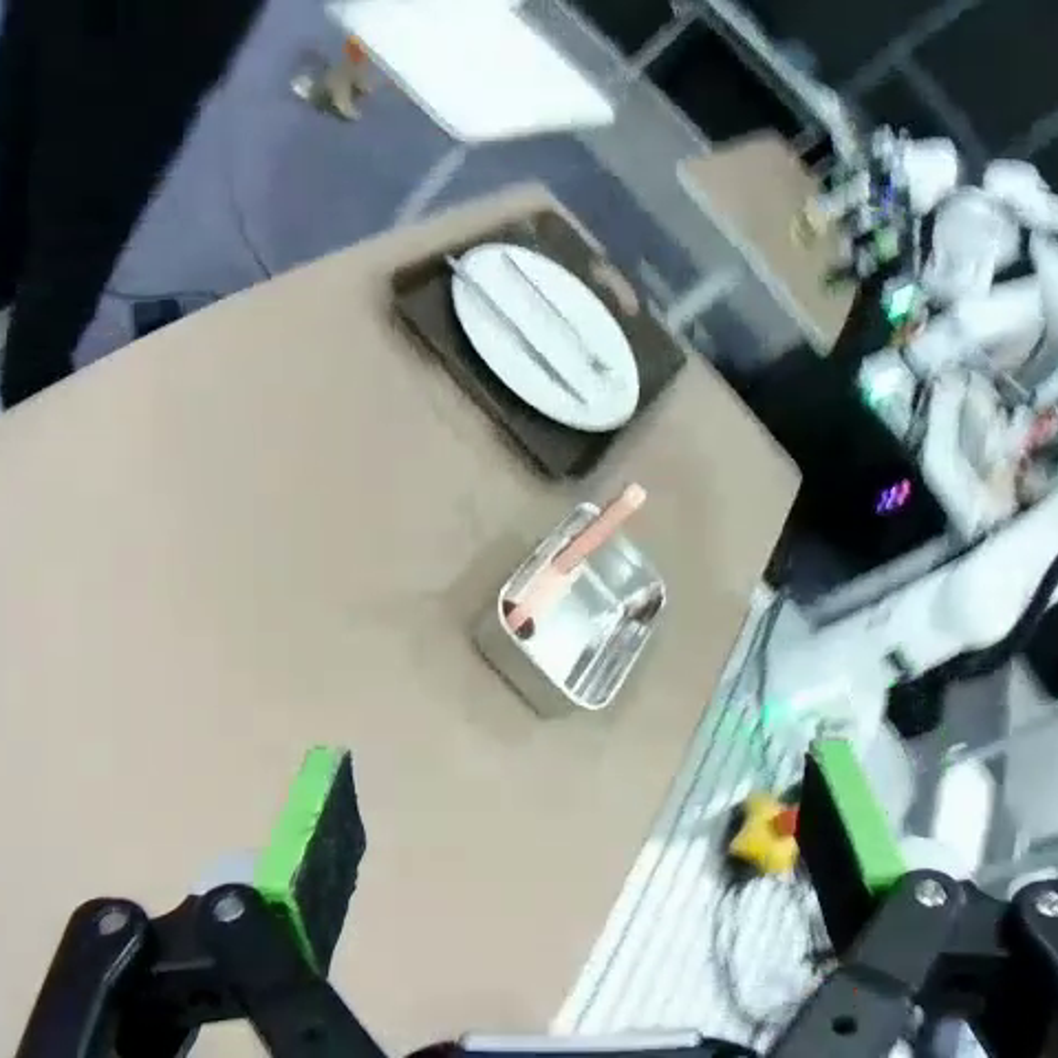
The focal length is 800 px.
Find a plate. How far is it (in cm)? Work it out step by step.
Position in the image: (534, 320)
Edges: (465, 253), (630, 418)
Span in pixels = sqrt((630 - 465)**2 + (418 - 253)**2) = 233 px
True span ~ 26.3 cm
Depth = focal length * true span / span in pixels = 800 * 26.3 / 233 = 90.3 cm
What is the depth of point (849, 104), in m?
3.656
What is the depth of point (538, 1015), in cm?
52.1
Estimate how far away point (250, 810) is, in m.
0.472
